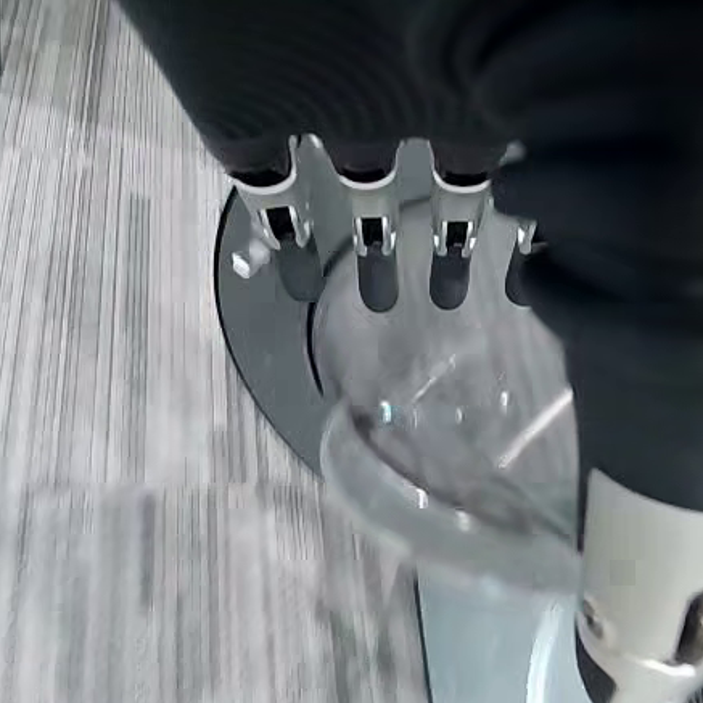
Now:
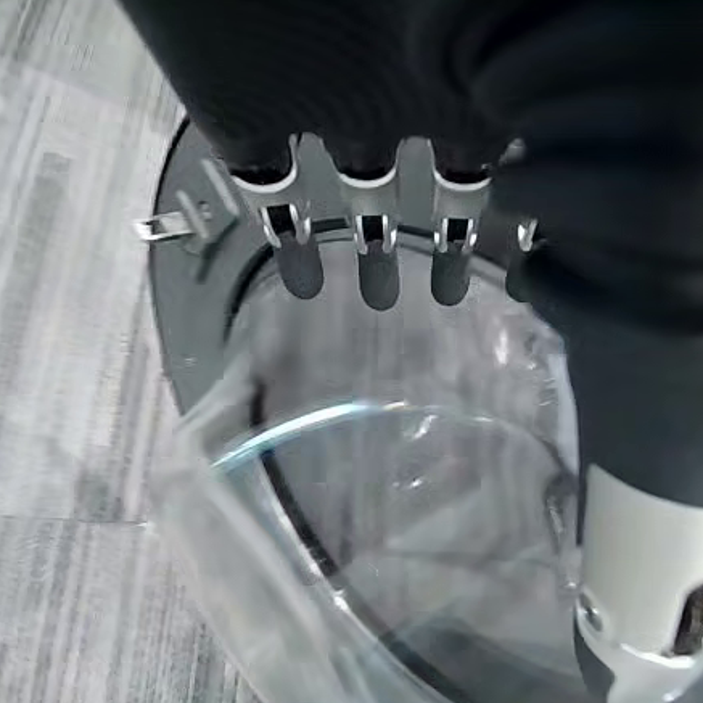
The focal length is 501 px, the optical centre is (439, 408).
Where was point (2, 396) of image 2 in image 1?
[139, 393]
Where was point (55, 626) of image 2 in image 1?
[216, 574]
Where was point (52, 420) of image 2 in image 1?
[180, 410]
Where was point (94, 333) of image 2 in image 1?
[196, 338]
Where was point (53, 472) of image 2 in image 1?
[189, 451]
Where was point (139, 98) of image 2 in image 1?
[188, 141]
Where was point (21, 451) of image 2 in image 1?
[163, 436]
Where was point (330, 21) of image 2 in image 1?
on the gripper
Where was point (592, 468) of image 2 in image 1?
on the gripper
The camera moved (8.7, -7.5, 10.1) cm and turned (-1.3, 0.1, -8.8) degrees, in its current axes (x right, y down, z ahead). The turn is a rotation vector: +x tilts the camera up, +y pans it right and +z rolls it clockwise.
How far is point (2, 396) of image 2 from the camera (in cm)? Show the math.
In image 1: (139, 393)
Lens distortion: small
With the camera's turn undone = (139, 393) rotated by (1.3, -0.1, 8.8) degrees = (144, 336)
Parallax in x = 144 - 2 = 142 px
Pixels from centre = 144 - 439 = -295 px
Depth = (focal length × move right - pixels from centre × move ahead) / parallax = (501 × 8.7 - (-295) × 10.1) / 142 = (4358.7 - (-2979.5)) / 142 = 7338.2 / 142 = 51.7 cm
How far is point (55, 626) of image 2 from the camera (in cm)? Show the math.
In image 1: (216, 574)
Lens distortion: small
With the camera's turn undone = (216, 574) rotated by (1.3, -0.1, 8.8) degrees = (195, 526)
Parallax in x = 195 - 55 = 140 px
Pixels from centre = 195 - 439 = -244 px
Depth = (focal length × move right - pixels from centre × move ahead) / parallax = (501 × 8.7 - (-244) × 10.1) / 140 = (4358.7 - (-2464.4)) / 140 = 6823.1 / 140 = 48.7 cm
